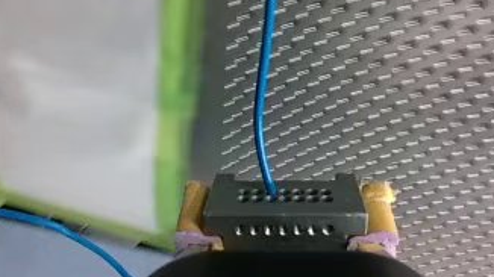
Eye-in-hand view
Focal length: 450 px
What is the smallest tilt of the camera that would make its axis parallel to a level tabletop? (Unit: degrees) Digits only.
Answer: 51
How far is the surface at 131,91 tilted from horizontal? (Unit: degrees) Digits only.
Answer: 3
